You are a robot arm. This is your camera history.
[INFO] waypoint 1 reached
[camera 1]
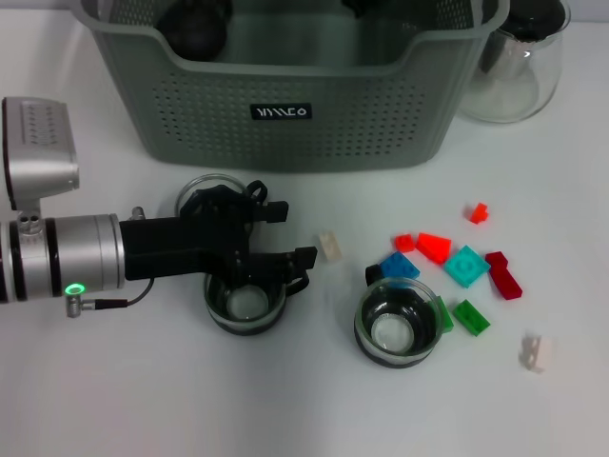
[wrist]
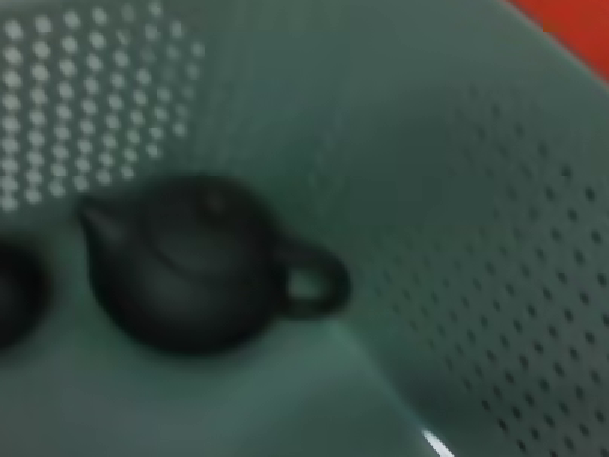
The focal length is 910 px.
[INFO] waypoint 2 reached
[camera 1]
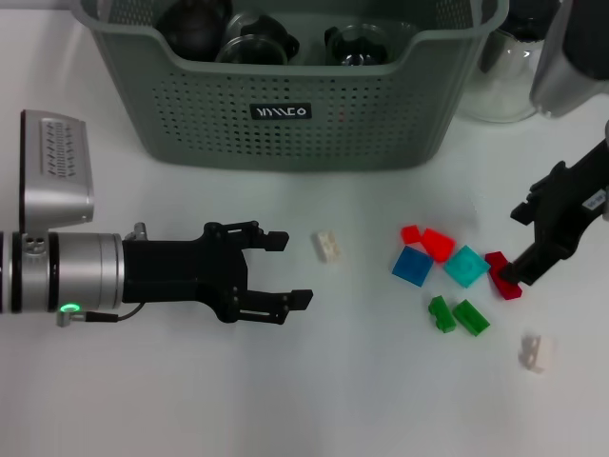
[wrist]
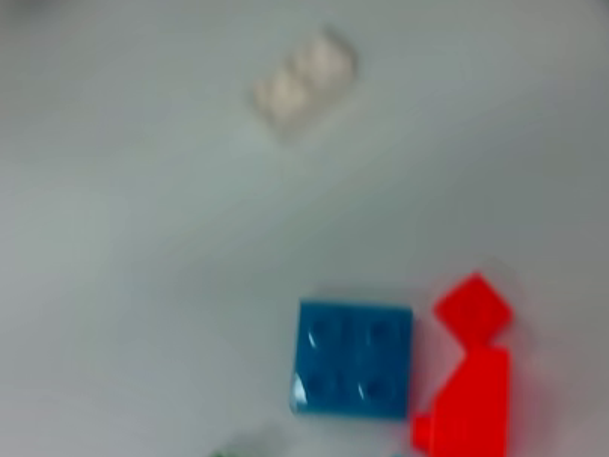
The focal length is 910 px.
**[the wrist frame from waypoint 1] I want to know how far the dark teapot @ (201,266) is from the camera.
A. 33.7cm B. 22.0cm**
A.

